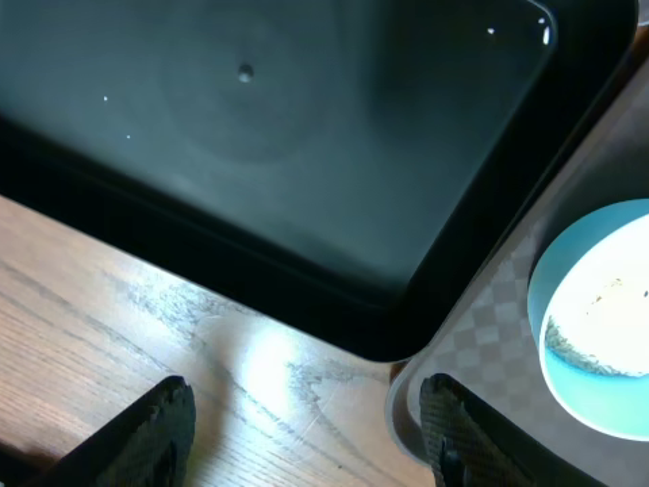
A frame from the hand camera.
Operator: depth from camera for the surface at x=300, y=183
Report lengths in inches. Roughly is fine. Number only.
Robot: 9
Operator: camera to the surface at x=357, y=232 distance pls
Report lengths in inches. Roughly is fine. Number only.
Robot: 9
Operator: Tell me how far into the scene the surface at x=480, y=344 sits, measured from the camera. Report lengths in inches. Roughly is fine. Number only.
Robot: 10
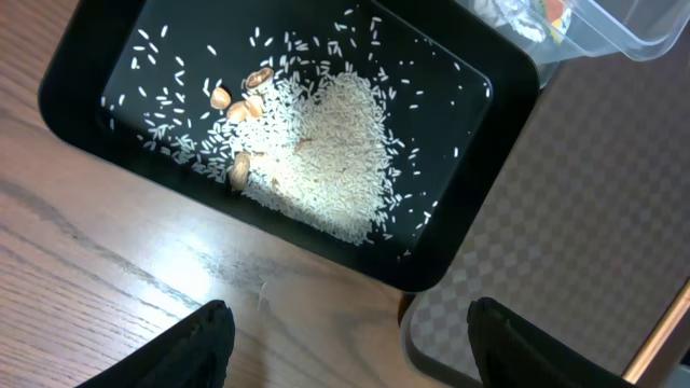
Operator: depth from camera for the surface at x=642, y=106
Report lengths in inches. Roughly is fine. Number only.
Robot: 12
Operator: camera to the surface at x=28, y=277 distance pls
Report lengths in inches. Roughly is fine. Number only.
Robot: 9
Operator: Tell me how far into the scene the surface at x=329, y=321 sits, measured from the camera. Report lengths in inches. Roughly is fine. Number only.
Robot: 11
